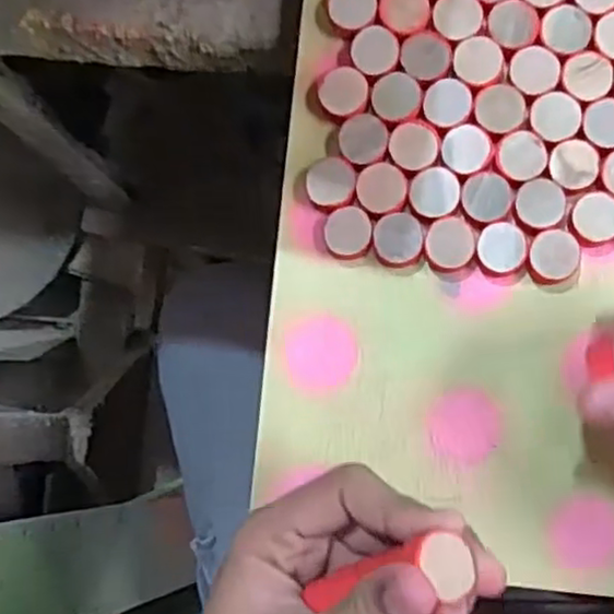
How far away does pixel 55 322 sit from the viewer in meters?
0.984

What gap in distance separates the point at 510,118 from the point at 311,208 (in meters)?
0.095

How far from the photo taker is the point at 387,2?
13.21 inches

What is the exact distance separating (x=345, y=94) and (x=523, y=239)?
0.328 ft

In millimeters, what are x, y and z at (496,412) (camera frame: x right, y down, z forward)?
(84, 47, 319)

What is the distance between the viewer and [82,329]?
0.936m

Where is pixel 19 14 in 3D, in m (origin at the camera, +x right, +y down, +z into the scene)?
(-0.141, -0.144, 0.403)

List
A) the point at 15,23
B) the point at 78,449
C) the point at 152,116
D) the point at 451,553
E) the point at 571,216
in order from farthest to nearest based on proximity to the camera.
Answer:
the point at 78,449 → the point at 152,116 → the point at 15,23 → the point at 571,216 → the point at 451,553

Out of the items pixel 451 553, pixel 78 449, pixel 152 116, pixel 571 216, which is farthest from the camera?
pixel 78 449

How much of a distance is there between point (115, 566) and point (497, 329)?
0.460 metres

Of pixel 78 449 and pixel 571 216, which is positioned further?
pixel 78 449

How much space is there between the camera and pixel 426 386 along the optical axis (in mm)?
322

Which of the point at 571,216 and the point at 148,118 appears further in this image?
the point at 148,118

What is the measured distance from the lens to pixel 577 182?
31.4 cm

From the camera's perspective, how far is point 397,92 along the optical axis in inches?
13.00

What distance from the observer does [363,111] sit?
33.1 centimetres

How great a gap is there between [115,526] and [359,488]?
0.465 meters

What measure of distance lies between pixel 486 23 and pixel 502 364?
0.149 meters

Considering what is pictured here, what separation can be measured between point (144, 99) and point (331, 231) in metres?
0.396

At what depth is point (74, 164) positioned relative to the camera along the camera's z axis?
1.924 ft

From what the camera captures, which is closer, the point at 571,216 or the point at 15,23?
the point at 571,216

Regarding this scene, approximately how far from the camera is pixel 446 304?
0.325m

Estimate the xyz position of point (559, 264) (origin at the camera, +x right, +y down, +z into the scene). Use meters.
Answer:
(0.109, -0.018, 0.310)
